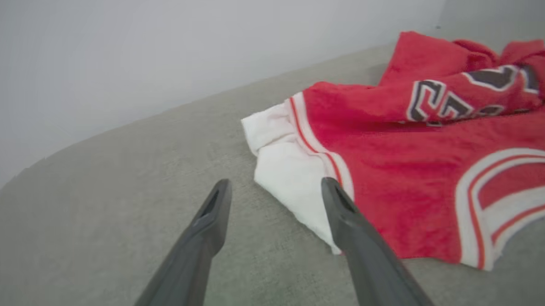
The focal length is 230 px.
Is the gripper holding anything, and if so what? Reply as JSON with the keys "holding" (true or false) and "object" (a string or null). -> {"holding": false, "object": null}
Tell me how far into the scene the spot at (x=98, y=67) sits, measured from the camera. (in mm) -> 397 mm
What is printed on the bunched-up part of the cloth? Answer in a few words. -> Black characters with white outlines
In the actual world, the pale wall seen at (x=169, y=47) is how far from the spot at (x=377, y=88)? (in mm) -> 380 mm
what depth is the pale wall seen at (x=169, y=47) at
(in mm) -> 417 mm
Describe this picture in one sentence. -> A red and white garment lies partly bunched up on a grey surface in front of a pale wall, with two dark gripper fingers at the bottom of the view.
